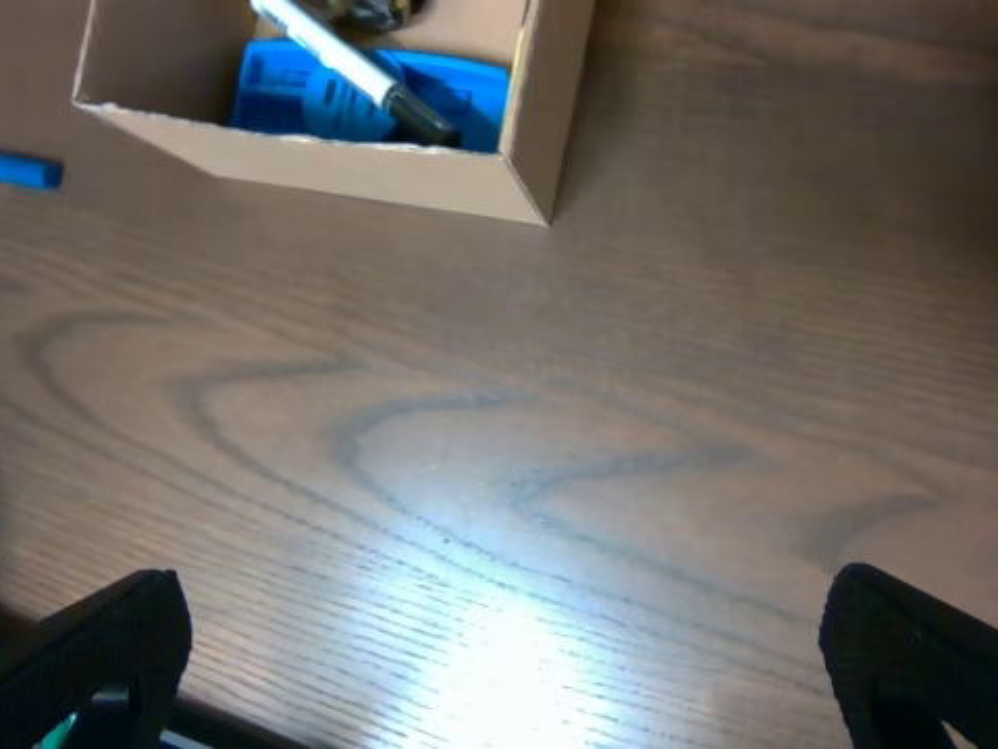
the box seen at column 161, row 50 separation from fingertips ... 33.0 centimetres.
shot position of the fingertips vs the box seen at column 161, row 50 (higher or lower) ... Lower.
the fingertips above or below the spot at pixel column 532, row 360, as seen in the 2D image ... Below.
